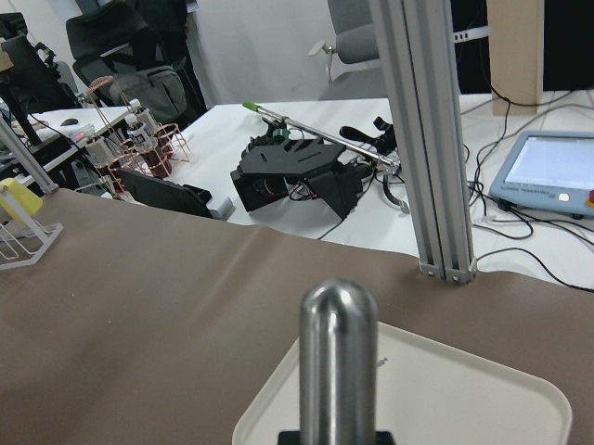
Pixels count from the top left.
(1) Between the spot at pixel (205, 360) and the spot at pixel (493, 91), what's closest to the camera? Return JSON.
Solution: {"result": "spot at pixel (205, 360)"}
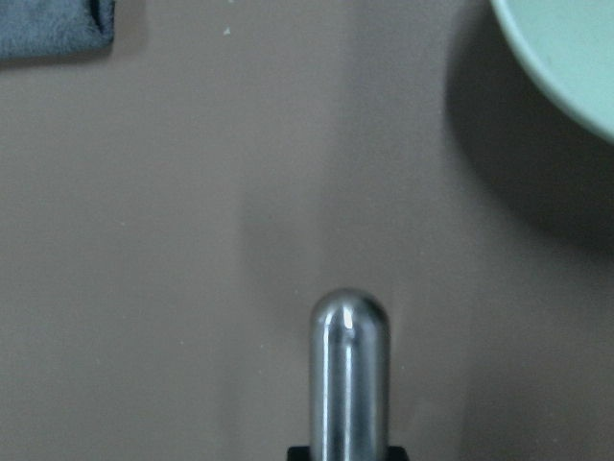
(2) Between the spot at pixel (15, 180) and the spot at pixel (524, 204), what's closest to the camera? Return JSON.
Solution: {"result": "spot at pixel (524, 204)"}
